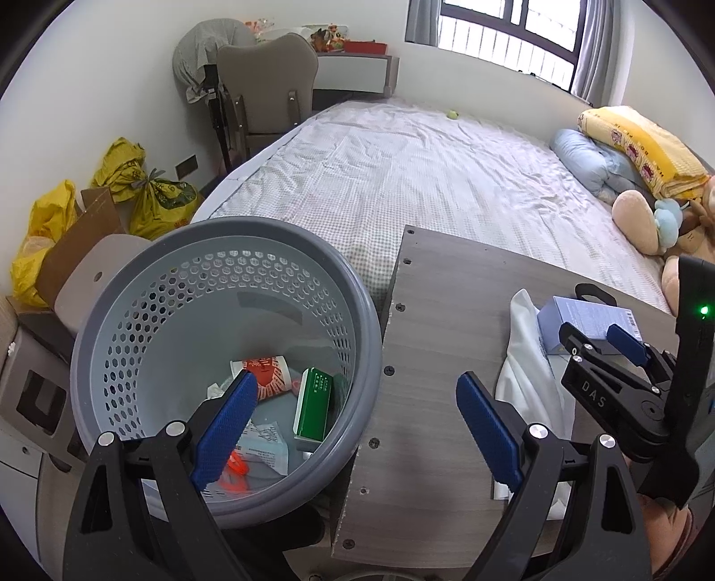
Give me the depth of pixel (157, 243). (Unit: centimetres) ~21.6 centimetres.
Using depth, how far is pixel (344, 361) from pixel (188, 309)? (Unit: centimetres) ~20.0 centimetres.
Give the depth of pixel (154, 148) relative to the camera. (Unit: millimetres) ~895 millimetres.
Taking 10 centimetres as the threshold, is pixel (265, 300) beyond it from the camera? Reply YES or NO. YES.
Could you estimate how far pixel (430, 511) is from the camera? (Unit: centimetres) ~12.9 centimetres.
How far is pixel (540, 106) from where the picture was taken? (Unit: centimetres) ~106.9 centimetres.
